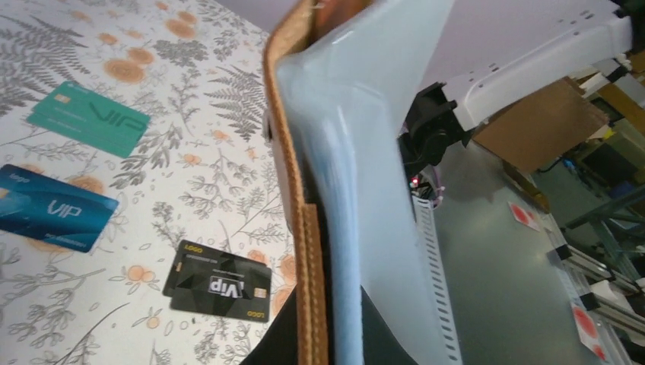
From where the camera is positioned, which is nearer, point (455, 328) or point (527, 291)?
point (455, 328)

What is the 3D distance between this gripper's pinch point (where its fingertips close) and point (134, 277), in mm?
229

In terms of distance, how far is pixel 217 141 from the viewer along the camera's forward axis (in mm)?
396

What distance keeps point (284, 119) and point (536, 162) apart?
1004mm

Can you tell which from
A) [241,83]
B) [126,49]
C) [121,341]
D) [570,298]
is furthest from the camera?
[570,298]

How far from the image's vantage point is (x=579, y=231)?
10.296 ft

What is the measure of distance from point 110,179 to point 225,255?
0.408ft

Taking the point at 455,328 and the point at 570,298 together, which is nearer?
the point at 455,328

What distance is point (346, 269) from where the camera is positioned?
6.7cm

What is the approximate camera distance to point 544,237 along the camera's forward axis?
73.0 cm

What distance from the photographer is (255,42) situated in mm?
584

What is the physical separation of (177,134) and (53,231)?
6.15 inches

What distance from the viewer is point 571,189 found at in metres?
3.689

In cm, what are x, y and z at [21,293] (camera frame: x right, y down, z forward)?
(-20.3, 7.5, 21.9)

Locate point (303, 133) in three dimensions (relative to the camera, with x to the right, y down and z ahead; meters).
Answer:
(-0.005, -0.011, 0.078)

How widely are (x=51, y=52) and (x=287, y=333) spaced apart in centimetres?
43.2

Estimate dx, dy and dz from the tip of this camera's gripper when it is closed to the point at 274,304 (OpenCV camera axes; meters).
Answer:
(-0.049, 0.081, 0.215)

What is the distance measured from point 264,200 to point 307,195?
0.312 m

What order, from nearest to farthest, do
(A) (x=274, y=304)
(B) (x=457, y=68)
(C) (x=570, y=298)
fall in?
(A) (x=274, y=304)
(C) (x=570, y=298)
(B) (x=457, y=68)

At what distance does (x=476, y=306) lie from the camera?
459 mm

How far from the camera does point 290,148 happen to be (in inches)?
3.00

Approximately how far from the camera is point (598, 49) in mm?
362

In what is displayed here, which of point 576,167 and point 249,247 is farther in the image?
point 576,167

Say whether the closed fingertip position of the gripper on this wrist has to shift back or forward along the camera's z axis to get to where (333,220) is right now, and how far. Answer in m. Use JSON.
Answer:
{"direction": "back", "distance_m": 0.024}

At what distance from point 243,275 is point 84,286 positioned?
12.4 centimetres

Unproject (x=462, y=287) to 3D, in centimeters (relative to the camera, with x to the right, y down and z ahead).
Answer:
(19.9, 15.2, 47.1)

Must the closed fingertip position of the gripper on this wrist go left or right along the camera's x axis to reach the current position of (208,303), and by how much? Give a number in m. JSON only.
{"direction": "left", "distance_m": 0.100}
